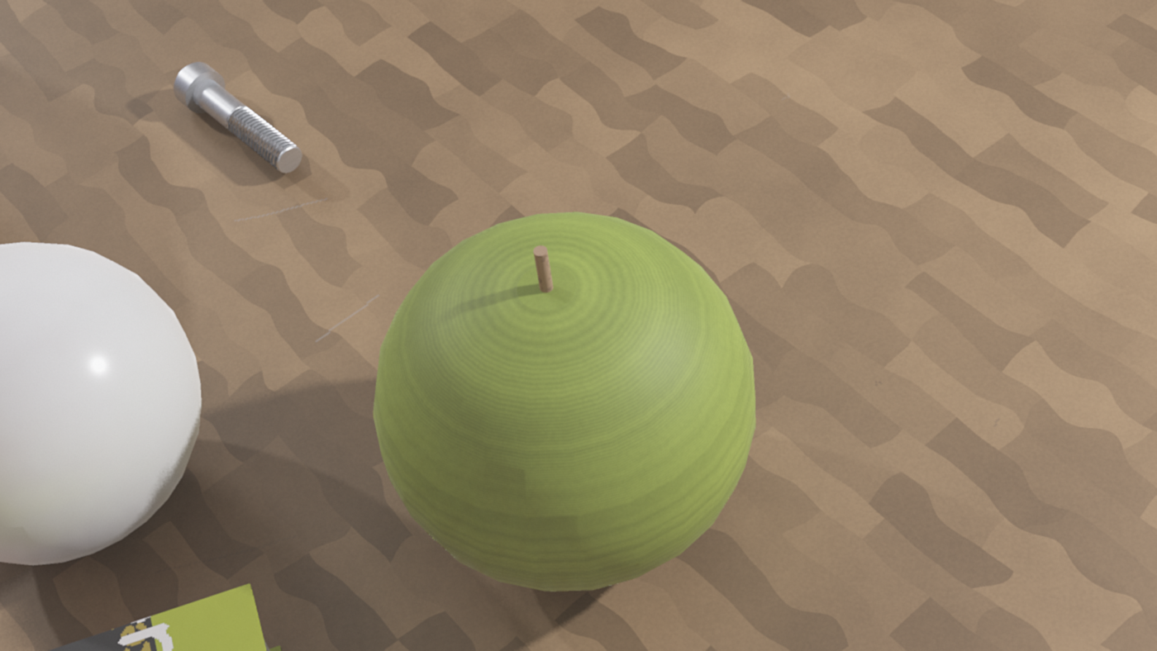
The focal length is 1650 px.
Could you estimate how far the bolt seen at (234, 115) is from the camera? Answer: ~42.8 centimeters
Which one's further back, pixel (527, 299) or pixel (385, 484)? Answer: pixel (385, 484)
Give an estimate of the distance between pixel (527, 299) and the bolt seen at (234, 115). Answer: ~15.9 centimeters
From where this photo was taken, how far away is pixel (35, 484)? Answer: ~31.4 centimeters
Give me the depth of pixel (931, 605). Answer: ~33.1 centimeters
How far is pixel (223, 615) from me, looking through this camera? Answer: ~31.5 centimeters
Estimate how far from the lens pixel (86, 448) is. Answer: ~31.6 centimeters
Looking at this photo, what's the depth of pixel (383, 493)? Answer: ~36.1 centimeters
